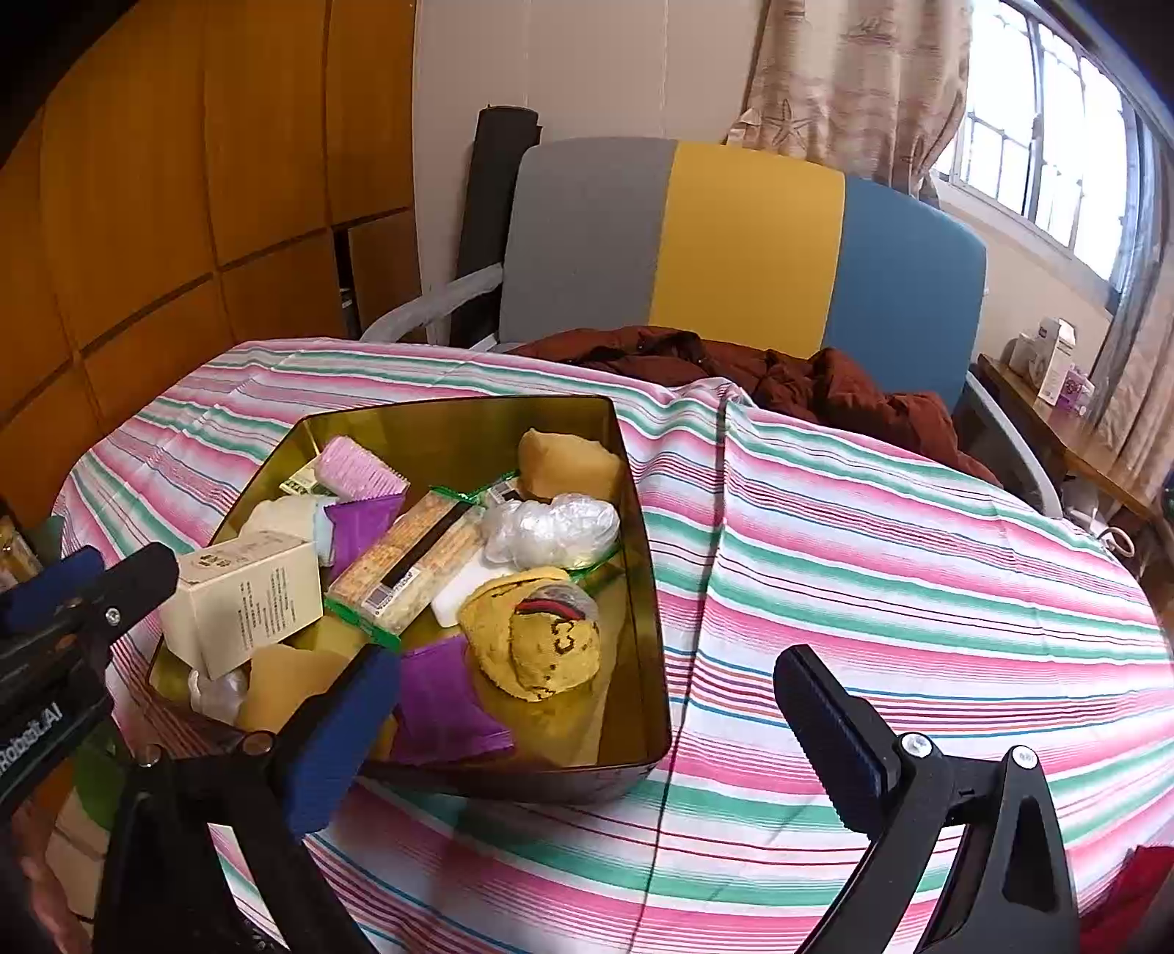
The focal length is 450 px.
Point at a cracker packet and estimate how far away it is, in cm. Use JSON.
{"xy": [412, 563], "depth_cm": 23.0}
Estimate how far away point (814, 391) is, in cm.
67.5
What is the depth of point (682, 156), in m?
0.727
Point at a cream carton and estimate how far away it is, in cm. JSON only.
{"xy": [242, 602], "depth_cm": 17.2}
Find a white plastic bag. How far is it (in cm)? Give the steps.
Location: (552, 529)
Edge pixels: (483, 532), (619, 531)
Size in the image = √((619 - 483)² + (532 - 531)²) = 136 px
True size ≈ 7.4 cm
Depth = focal length · true size / size in the image = 450 · 7.4 / 136 = 24.5 cm
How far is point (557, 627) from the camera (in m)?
0.187
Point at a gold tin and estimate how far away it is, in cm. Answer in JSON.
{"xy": [645, 587], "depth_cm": 22.0}
